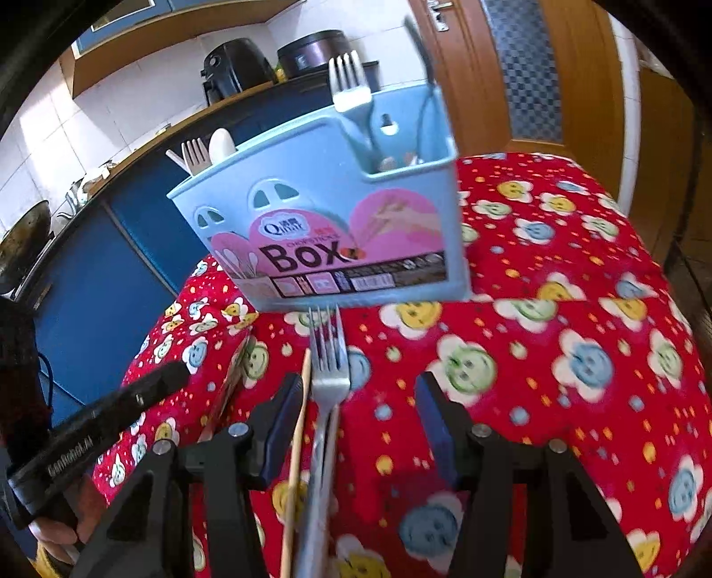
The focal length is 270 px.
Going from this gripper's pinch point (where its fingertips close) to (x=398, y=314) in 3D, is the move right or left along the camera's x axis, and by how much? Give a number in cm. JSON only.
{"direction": "right", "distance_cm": 2.6}

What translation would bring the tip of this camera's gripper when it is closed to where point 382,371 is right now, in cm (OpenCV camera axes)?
(1.4, 0.1, 3.0)

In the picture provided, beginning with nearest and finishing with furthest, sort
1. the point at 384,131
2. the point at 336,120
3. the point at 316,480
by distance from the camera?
the point at 336,120
the point at 316,480
the point at 384,131

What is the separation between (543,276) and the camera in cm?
16.5

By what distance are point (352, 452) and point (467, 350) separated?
0.085m

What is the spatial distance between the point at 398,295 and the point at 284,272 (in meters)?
0.079

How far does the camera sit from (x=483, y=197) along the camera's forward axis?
254mm

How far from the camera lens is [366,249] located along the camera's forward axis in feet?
0.506

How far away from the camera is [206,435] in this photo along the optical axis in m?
0.166

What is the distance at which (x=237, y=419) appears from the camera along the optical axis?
0.560ft

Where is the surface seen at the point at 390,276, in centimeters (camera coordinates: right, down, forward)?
(2.1, -2.0, 16.9)

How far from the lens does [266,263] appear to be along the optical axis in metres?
0.176

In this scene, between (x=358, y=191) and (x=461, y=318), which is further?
(x=461, y=318)

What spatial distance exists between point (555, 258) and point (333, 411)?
0.200m

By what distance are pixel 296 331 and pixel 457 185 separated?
0.462 feet

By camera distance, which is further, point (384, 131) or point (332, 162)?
point (384, 131)

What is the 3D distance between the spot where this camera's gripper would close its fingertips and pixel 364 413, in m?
0.029

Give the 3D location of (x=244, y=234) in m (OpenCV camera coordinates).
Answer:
(-0.073, -0.049, 0.162)

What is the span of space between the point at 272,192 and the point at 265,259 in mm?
51

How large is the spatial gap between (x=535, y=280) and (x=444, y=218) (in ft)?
0.306

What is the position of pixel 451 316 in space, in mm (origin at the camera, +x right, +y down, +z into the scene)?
(58, 4, 160)

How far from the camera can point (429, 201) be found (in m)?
0.127

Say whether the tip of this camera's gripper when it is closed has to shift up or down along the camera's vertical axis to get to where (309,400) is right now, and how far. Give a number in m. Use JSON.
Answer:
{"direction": "down", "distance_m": 0.021}

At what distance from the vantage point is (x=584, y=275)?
150mm

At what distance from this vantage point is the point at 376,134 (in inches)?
5.98

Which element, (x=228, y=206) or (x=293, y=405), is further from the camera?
(x=228, y=206)

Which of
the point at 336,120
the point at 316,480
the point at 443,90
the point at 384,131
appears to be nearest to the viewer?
the point at 336,120
